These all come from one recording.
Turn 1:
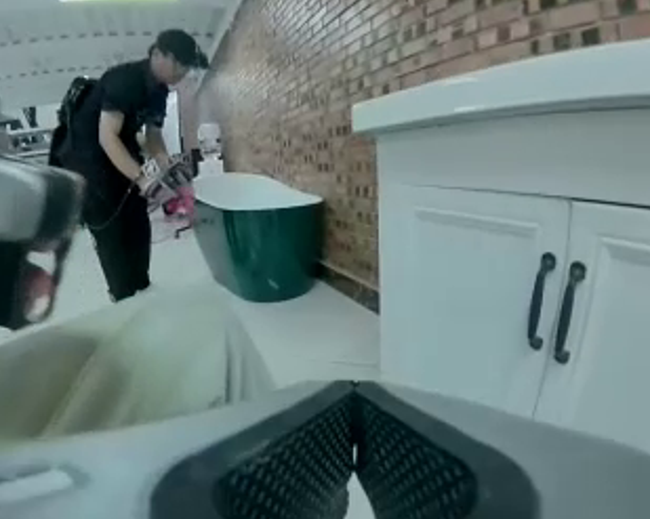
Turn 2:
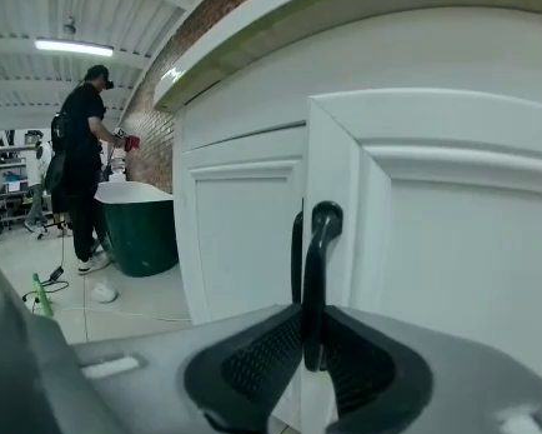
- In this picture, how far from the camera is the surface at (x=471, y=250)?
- 8 cm
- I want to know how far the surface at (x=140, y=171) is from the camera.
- 247 cm
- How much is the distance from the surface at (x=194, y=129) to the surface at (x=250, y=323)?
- 31 cm
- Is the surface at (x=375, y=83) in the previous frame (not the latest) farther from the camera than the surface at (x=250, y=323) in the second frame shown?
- yes
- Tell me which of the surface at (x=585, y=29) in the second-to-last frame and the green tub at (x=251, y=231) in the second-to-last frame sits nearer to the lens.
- the surface at (x=585, y=29) in the second-to-last frame
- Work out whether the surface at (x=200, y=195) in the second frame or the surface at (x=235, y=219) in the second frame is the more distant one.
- the surface at (x=200, y=195) in the second frame
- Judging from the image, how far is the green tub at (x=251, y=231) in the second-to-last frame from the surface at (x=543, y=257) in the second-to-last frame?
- 142 cm
